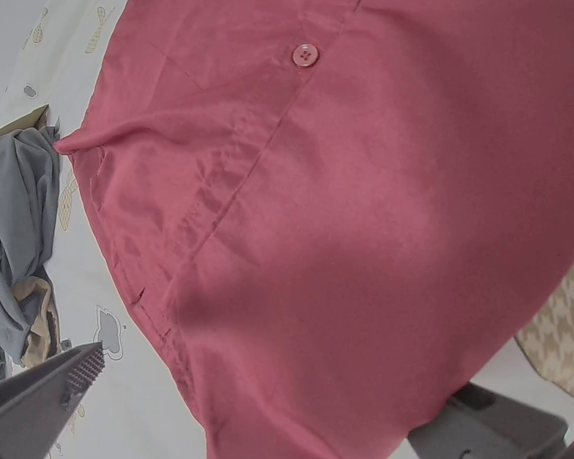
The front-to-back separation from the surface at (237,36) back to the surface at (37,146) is 5.0 inches.
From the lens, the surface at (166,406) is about 5.4 inches away.
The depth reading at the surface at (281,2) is 4.4 inches.
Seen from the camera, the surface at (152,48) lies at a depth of 6.6 inches.
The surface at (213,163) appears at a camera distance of 4.8 inches.
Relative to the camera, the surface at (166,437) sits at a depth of 5.4 inches.
